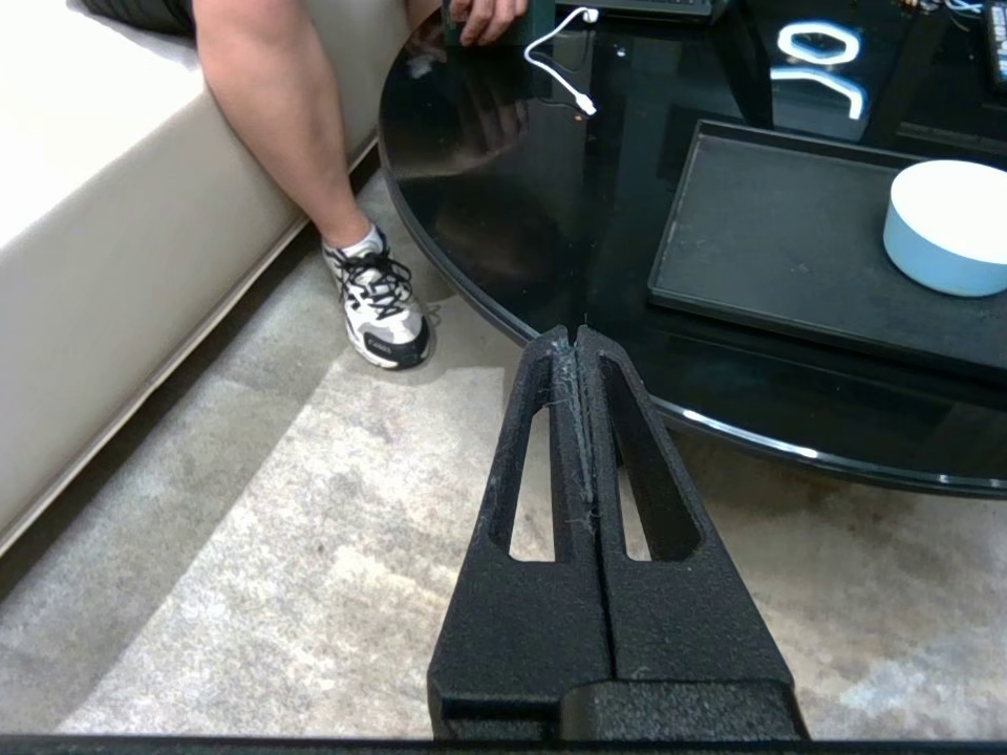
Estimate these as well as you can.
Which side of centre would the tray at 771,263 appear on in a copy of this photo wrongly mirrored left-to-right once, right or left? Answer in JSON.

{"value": "left"}

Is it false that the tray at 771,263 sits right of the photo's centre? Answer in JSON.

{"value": "no"}

